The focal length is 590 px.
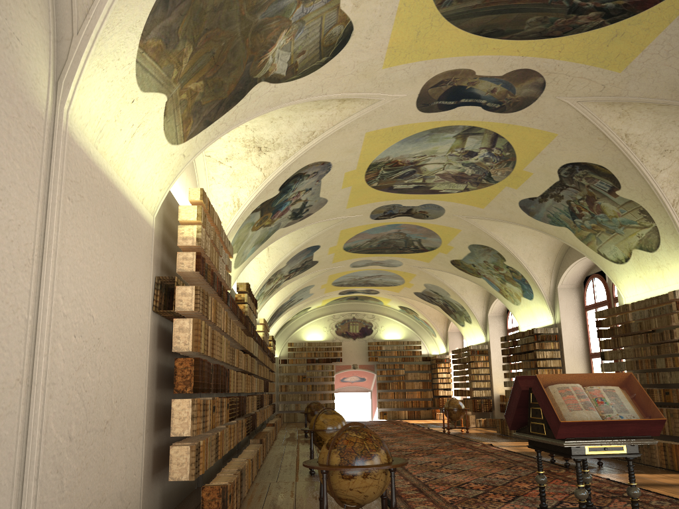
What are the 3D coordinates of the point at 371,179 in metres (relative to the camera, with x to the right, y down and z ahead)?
(0.86, -2.32, 15.67)

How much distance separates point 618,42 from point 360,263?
17779mm

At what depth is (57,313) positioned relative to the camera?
188 inches

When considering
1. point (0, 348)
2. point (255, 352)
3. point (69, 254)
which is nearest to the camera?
point (0, 348)

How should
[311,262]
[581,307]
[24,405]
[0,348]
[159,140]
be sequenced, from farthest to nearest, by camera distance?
[311,262] > [581,307] > [159,140] > [24,405] > [0,348]

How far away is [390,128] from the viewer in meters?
12.7

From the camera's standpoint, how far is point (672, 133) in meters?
12.0

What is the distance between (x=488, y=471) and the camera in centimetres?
1285

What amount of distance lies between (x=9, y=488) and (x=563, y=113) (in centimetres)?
1144

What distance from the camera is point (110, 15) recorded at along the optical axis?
199 inches

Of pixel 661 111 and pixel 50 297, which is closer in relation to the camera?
pixel 50 297

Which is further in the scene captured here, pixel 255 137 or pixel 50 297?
pixel 255 137

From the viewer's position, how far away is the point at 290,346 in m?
37.5

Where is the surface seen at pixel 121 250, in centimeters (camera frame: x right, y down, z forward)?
(-242, -18, 652)

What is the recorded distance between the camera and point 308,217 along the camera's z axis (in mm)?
16902

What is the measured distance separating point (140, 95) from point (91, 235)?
1.66 metres

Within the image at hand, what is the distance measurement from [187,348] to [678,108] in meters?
9.78

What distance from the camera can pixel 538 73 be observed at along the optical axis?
35.4ft

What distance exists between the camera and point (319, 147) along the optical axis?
1229 cm

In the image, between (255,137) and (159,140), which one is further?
(255,137)

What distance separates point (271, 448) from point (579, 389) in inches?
558

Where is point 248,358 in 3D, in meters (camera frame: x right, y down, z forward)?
(-2.51, 2.54, 16.21)

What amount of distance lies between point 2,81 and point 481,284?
2265cm
